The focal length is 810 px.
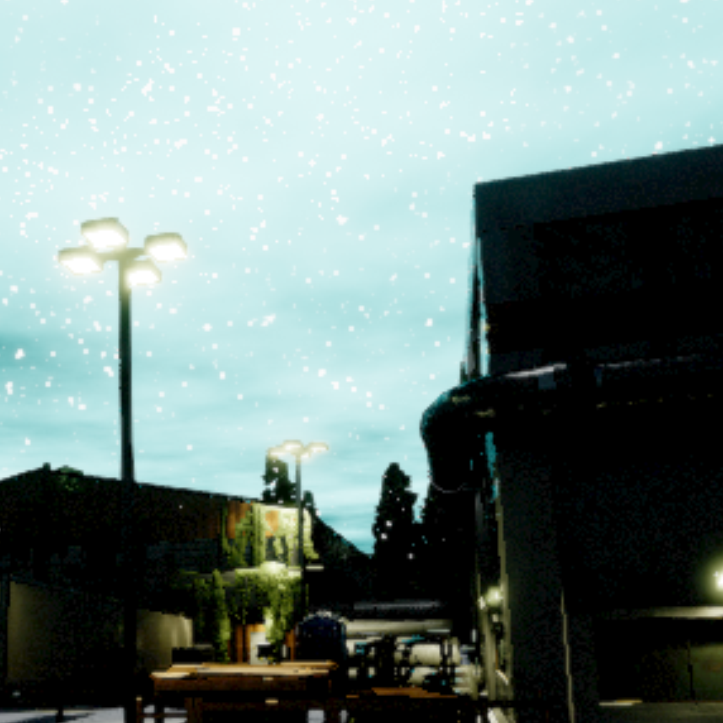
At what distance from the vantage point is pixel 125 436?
48.5ft

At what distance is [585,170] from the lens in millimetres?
17166

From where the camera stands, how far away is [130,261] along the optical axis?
1619 cm

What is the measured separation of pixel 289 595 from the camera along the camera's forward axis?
105 ft

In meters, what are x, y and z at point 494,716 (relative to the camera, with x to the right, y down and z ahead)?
(3.55, 9.69, 21.14)

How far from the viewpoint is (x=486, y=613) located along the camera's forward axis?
2513cm

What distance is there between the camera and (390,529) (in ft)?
241

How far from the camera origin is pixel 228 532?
109 feet

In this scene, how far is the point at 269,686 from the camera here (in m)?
13.7

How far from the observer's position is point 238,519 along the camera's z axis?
33450 mm

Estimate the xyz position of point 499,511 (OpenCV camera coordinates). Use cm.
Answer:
(248, 295, 1537)

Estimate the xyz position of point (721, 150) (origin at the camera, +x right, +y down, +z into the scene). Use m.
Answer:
(6.31, -3.49, 16.98)
